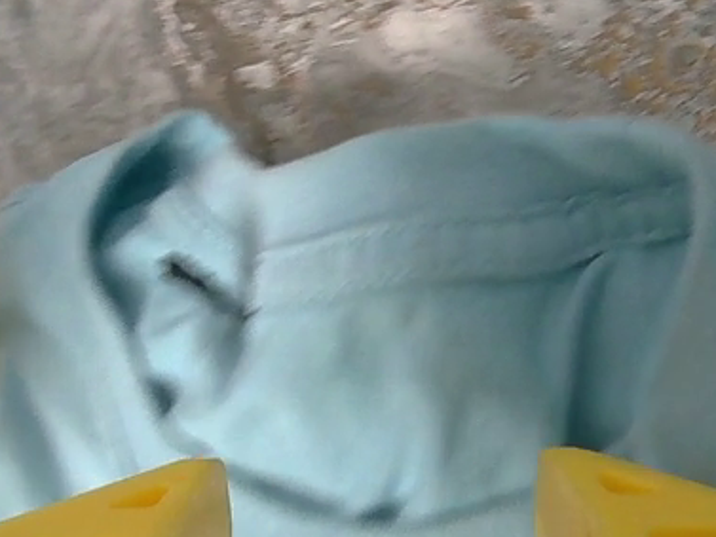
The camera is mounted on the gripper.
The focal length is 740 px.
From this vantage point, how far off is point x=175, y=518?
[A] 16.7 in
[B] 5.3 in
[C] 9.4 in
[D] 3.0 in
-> [D]
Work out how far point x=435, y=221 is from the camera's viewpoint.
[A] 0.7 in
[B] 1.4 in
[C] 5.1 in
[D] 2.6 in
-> [C]
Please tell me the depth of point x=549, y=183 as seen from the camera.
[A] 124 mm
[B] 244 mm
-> [A]
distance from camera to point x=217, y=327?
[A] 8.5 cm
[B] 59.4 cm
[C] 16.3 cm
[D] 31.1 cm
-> [C]
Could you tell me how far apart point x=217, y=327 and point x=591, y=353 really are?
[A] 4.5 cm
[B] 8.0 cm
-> [B]
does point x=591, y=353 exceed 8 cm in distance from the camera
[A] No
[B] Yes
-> [B]
